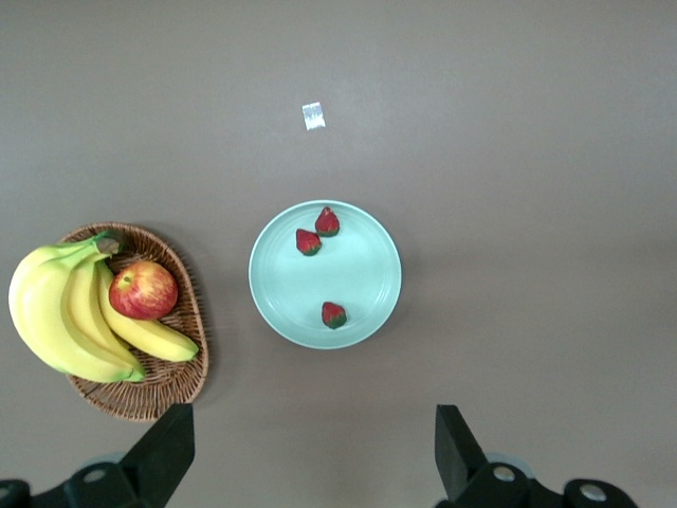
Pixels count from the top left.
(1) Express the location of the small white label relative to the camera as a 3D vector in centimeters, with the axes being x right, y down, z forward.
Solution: (-3.6, -17.9, 51.7)
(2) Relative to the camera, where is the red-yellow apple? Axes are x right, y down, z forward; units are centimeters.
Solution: (-23.8, 3.8, 49.1)
